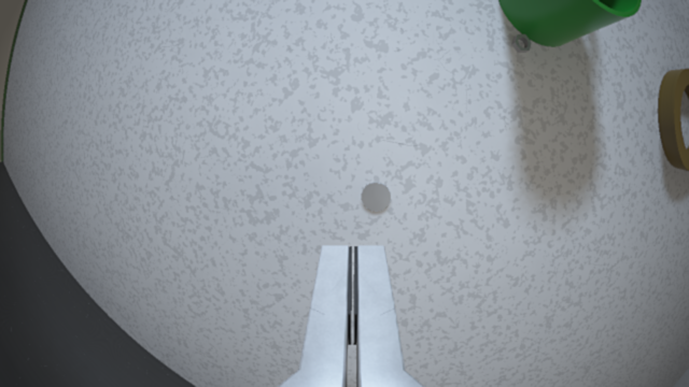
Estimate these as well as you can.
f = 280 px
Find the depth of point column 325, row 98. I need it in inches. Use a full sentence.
From the viewpoint of this photo, point column 325, row 98 is 7.5 inches away.
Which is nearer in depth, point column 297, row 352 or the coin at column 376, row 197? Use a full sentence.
Of point column 297, row 352 and the coin at column 376, row 197, the lower depth value goes to the coin at column 376, row 197.
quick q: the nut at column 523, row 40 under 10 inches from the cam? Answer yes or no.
yes
